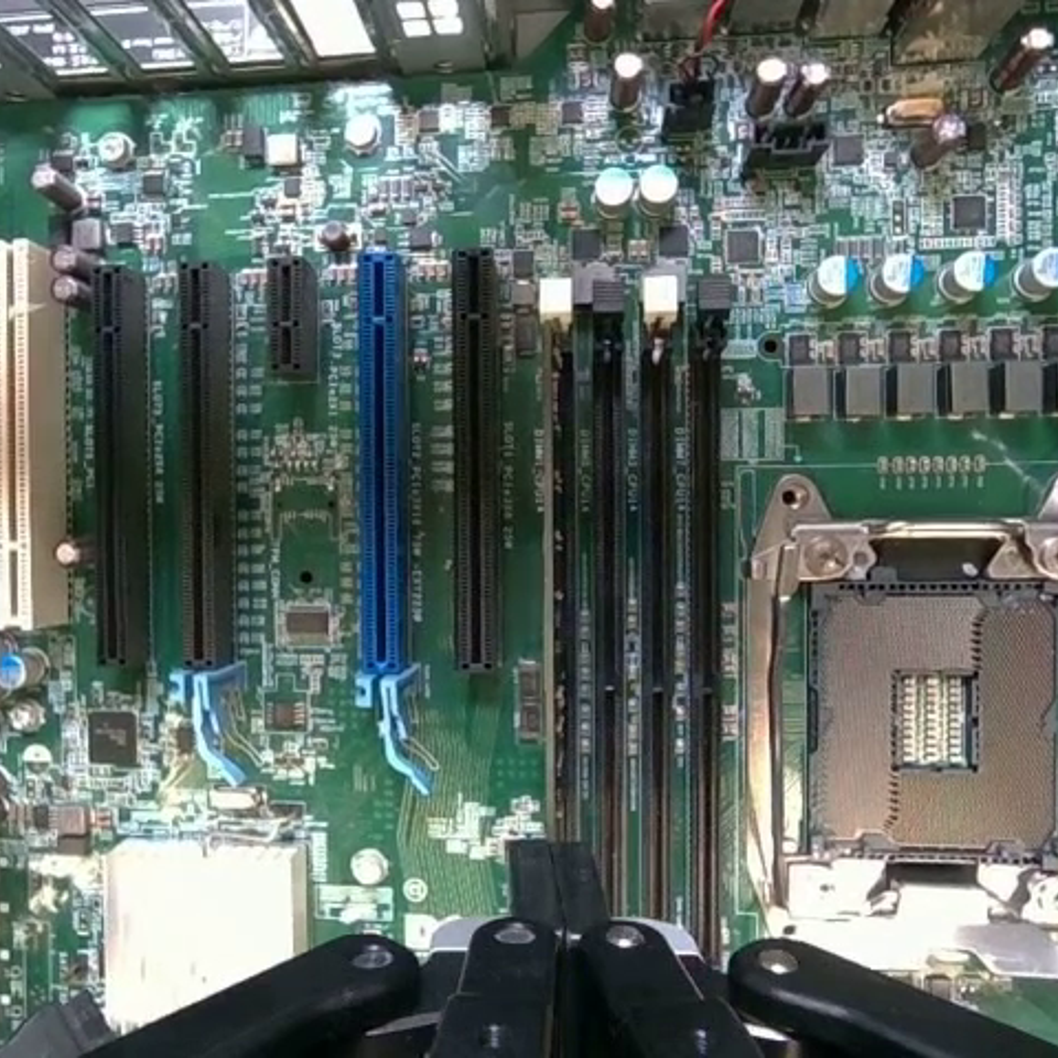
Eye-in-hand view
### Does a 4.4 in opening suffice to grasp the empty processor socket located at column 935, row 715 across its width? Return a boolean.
true

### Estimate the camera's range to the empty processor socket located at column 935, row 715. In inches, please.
Roughly 7.1 in.

